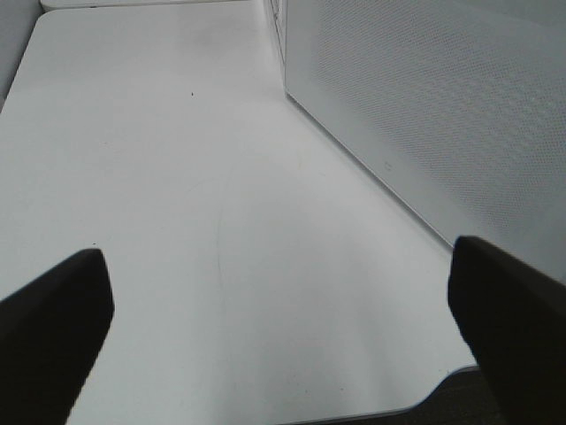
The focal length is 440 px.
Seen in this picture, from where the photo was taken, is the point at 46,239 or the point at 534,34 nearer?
the point at 534,34

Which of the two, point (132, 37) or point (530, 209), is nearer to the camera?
point (530, 209)

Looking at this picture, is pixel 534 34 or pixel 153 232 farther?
pixel 153 232

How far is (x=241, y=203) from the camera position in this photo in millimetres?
444

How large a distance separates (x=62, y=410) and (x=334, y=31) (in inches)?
15.87

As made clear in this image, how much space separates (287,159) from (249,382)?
0.24 metres

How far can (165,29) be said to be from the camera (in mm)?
654

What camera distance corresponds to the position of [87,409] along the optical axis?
32.1cm

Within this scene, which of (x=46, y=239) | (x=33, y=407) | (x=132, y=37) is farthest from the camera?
(x=132, y=37)

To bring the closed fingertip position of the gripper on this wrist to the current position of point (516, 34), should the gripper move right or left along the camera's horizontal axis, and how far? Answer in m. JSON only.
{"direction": "right", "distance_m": 0.143}

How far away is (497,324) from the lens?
101 millimetres

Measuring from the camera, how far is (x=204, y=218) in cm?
43.2

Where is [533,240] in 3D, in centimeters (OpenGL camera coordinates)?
(18.1, -3.4, -31.5)

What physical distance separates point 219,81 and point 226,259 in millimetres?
271

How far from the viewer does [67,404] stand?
100mm

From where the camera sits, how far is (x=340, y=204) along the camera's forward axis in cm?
44.4

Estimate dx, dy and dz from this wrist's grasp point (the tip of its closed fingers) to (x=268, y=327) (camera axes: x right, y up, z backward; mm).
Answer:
(-11, -79, -241)

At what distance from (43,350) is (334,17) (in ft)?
1.31

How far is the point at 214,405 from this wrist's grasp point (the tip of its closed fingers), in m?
0.24

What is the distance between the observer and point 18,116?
52.9 cm

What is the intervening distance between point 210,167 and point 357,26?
208mm

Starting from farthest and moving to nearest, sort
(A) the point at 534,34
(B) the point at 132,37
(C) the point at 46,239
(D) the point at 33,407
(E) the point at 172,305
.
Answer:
(B) the point at 132,37
(C) the point at 46,239
(E) the point at 172,305
(A) the point at 534,34
(D) the point at 33,407

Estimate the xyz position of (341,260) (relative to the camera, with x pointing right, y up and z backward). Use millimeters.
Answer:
(56, -62, -402)

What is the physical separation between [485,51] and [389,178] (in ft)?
0.56

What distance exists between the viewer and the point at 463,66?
0.31m

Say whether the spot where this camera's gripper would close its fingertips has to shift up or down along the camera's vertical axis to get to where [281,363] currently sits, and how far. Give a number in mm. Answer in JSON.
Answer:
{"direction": "down", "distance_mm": 101}

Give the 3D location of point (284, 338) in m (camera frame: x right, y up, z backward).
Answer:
(0.002, -0.118, -0.355)
